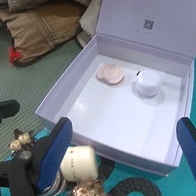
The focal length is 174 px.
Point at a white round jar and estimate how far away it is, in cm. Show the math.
Pixel: (147, 86)
Opposite edges: (144, 96), (151, 70)
Size in the image = √((151 − 144)² + (96 − 70)²) = 27 px
Physical size ≈ 5.0 cm
Distance = focal length × physical size ÷ size in the image = 174 × 5.0 ÷ 27 = 32.2 cm
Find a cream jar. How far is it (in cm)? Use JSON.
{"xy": [80, 162], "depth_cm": 19.5}
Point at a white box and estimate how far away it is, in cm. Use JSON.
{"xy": [57, 98], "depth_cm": 28.3}
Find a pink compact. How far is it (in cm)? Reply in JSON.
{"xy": [110, 73], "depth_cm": 35.0}
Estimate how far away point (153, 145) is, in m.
0.261
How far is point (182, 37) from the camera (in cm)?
32.4
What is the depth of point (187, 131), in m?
0.094
